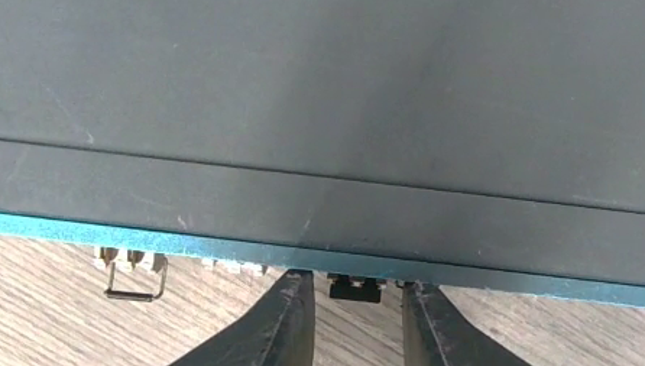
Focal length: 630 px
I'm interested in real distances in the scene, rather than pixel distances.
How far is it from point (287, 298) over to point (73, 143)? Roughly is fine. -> 0.06m
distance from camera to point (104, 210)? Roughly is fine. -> 0.14m
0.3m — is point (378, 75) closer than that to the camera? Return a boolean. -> true
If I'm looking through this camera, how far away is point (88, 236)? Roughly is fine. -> 0.14m
